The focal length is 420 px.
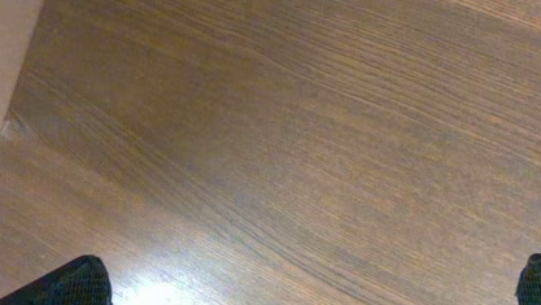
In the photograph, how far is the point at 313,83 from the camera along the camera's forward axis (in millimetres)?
383

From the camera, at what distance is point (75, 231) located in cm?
48.4

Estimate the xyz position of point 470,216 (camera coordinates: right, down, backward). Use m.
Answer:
(0.166, 0.053, -0.336)

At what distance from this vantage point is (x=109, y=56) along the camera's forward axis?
18.31 inches

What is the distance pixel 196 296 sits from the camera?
0.432 metres

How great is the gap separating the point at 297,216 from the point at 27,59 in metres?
0.361

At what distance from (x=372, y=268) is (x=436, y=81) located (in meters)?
0.171

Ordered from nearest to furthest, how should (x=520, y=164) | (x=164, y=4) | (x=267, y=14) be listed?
1. (x=520, y=164)
2. (x=267, y=14)
3. (x=164, y=4)

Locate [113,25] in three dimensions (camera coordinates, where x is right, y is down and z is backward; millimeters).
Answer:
(-166, -136, -463)

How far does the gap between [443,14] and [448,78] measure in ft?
0.181

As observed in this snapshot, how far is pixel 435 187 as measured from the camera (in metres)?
0.346

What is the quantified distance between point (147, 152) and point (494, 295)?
35.0 cm

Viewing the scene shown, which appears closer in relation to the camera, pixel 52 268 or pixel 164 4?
pixel 164 4

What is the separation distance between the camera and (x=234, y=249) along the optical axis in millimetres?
416

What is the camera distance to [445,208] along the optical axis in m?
0.343

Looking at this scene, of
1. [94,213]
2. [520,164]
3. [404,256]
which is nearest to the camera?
[520,164]

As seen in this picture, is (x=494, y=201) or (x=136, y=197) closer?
(x=494, y=201)

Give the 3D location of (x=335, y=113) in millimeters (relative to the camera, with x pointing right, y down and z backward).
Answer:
(59, -35, -376)

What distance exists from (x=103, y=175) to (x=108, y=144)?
33 millimetres

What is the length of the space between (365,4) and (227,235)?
0.826 feet

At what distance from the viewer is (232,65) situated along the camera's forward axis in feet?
1.354

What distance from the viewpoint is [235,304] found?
0.417 m

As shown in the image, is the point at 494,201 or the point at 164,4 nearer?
the point at 494,201
